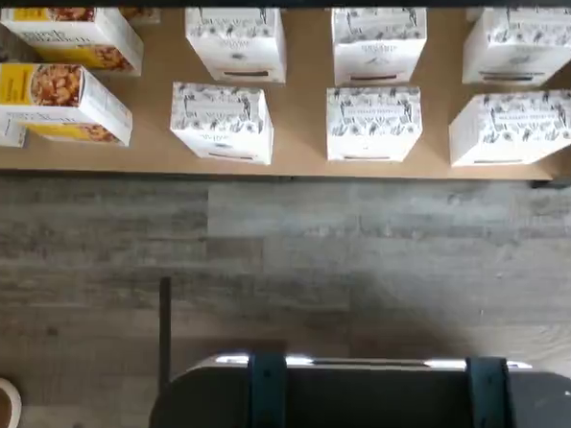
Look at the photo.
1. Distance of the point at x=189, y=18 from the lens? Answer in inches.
31.1 in
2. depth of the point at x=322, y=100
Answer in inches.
37.1 in
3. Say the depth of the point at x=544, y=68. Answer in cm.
84.3 cm
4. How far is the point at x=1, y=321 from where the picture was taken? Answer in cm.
101.8 cm
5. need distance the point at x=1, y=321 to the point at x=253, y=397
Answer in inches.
23.8 in
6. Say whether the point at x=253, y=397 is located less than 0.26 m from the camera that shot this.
no
